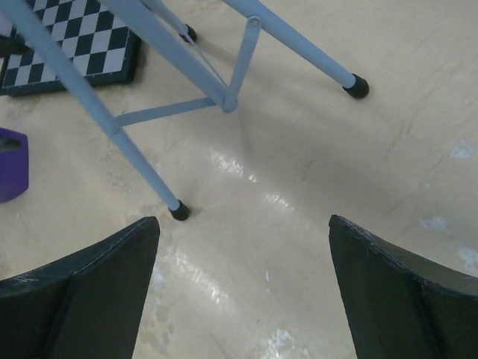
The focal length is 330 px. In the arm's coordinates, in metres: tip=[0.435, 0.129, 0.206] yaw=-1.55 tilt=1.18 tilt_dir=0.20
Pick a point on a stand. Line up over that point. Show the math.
Stand: pixel (138, 19)
Going straight down, the gripper lands at: (320, 268)
Gap right in the image ≈ -0.066 m
Gap up in the image ≈ 0.145 m
Image right, in the arm's axes = (cos(yaw), sin(yaw)) = (cos(-1.55), sin(-1.55)) = (0.021, -1.000)
Image up, in the arm's axes = (-sin(yaw), cos(yaw)) = (1.000, 0.021)
Move = gap right · image right + gap up · image up = -0.066 · (0.021, -1.000) + 0.145 · (1.000, 0.021) = (0.144, 0.069) m
Target = tip + move = (0.435, 0.129) + (0.144, 0.069) = (0.579, 0.198) m
Length of the move = √(0.144² + 0.069²) = 0.160 m
Already lined up (within 0.02 m)? 0.160 ≥ 0.02, so no
